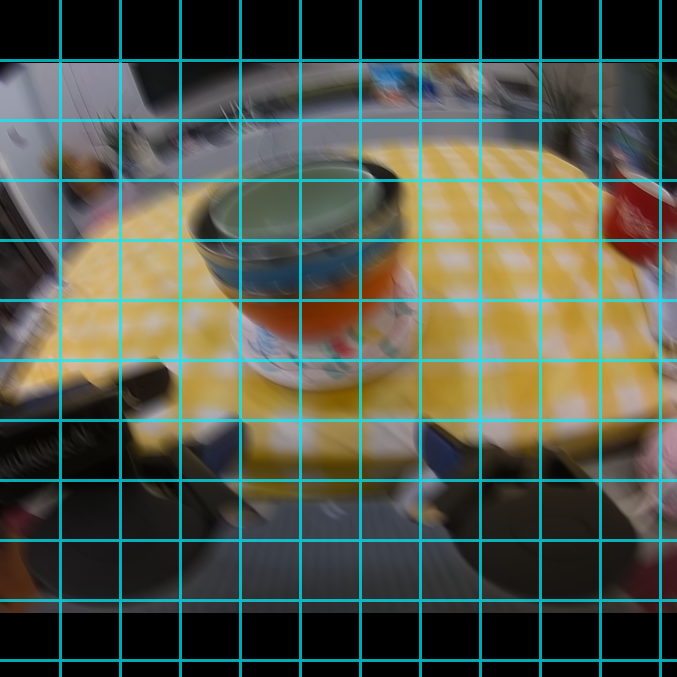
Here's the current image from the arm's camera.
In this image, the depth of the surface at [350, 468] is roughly 17.8 cm.
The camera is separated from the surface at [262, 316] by 17.0 cm.
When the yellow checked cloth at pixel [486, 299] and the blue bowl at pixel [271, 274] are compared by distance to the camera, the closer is the blue bowl.
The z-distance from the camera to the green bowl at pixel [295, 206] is 19.0 cm.
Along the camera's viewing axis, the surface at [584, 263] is 22.3 cm out.
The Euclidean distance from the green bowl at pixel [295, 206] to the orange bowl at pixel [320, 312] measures 7.9 cm.
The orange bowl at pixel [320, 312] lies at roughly 16.6 cm from the camera.
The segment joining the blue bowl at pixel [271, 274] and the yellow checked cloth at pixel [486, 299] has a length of 16.7 cm.
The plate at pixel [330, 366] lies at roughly 20.4 cm from the camera.
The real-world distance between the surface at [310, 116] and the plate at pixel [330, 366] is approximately 162.8 cm.
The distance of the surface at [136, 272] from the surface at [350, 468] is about 38.7 cm.
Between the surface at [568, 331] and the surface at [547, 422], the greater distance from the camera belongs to the surface at [568, 331].
